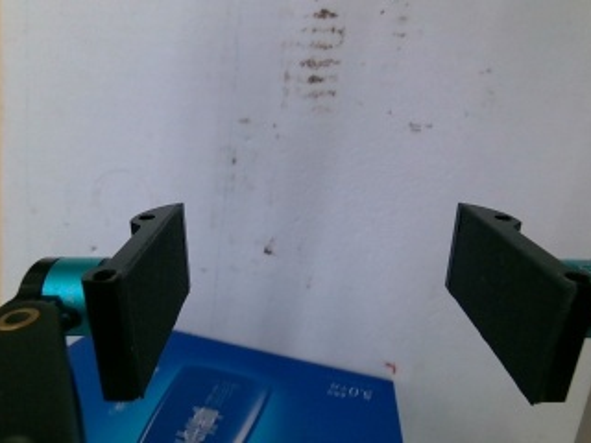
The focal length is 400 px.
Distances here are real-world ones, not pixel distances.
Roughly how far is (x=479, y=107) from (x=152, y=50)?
0.245 metres

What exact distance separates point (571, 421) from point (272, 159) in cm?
30.3

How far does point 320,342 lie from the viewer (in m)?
0.326

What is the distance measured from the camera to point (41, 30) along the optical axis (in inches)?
12.36

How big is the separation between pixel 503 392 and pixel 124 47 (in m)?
0.398

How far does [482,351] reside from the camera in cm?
30.9

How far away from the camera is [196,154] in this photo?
314 mm

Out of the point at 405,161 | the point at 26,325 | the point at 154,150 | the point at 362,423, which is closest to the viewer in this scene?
the point at 26,325

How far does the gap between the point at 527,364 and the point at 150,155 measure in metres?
0.301

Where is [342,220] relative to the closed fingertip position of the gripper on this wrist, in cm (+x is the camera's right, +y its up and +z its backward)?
(2.9, 0.8, -19.4)

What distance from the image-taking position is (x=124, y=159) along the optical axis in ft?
1.059

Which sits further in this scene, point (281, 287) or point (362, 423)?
point (281, 287)

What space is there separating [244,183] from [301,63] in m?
0.099

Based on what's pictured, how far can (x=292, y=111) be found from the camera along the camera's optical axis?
0.299 metres

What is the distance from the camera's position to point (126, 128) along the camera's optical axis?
31.8 centimetres

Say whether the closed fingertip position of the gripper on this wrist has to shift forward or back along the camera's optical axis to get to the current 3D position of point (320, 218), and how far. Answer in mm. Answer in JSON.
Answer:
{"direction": "forward", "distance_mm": 196}

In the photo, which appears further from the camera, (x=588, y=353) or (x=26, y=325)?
(x=588, y=353)

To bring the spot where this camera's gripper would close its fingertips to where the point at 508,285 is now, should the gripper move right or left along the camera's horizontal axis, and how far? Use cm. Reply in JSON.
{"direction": "right", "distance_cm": 3.8}

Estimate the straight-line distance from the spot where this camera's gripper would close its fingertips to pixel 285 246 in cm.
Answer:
20.5

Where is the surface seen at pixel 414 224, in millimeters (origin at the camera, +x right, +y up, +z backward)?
(89, -2, -301)

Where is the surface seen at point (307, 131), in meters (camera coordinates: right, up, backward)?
(0.009, 0.067, -0.300)

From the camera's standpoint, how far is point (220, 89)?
11.94 inches

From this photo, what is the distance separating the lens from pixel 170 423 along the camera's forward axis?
0.242 meters

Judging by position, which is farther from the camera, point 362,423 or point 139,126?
point 139,126

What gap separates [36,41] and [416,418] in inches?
17.05

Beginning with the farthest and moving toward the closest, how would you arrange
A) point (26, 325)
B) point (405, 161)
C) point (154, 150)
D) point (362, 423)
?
point (154, 150), point (405, 161), point (362, 423), point (26, 325)

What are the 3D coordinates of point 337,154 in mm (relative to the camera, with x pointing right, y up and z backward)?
(31, 50, -300)
